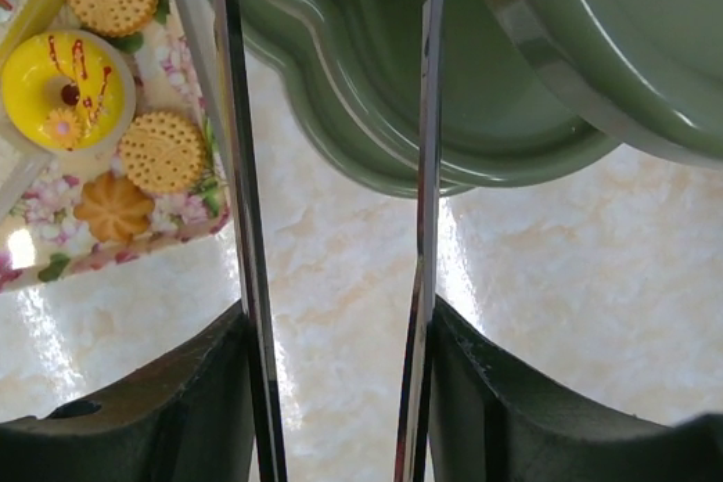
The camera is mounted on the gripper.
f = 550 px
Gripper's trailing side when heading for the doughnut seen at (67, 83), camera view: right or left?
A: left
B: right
B
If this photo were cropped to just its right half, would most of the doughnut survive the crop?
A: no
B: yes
A
